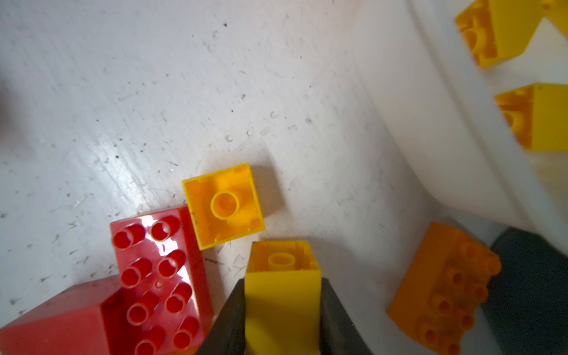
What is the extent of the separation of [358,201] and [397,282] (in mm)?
56

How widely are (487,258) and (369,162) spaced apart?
82 millimetres

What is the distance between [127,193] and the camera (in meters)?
0.109

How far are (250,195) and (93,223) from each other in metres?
0.088

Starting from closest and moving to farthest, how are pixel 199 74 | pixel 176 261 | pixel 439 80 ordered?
pixel 439 80
pixel 176 261
pixel 199 74

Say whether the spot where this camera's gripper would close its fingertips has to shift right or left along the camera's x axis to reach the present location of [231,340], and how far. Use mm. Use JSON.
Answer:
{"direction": "left", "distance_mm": 17}

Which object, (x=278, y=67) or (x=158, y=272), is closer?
(x=158, y=272)

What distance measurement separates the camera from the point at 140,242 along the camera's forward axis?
9.2 centimetres

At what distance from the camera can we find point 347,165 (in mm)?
124

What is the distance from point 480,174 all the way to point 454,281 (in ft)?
0.236

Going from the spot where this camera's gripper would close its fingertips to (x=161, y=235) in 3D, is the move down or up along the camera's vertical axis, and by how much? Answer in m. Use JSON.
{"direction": "up", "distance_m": 0.025}

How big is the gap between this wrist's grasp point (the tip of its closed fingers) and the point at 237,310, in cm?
2.8

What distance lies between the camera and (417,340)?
0.363ft

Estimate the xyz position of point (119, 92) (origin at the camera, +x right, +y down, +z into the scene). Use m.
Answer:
(-0.089, -0.042, 0.109)

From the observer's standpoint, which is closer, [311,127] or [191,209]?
[191,209]

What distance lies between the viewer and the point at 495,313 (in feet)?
0.426

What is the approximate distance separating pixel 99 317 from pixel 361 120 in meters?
0.157

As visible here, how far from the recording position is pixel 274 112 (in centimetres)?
11.9

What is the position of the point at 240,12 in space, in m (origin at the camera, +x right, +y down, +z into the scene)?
(-0.024, -0.089, 0.116)

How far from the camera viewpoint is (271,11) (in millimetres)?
118

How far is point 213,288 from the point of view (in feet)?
0.377

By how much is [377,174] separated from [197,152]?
110 mm

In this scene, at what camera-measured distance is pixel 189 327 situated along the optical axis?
3.65 inches

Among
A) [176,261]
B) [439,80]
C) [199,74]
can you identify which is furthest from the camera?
[199,74]

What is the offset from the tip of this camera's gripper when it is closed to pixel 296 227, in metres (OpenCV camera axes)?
(0.008, -0.021, 0.026)

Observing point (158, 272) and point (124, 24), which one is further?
point (124, 24)

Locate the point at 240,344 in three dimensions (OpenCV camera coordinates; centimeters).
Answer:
(-1.6, 5.9, 7.5)
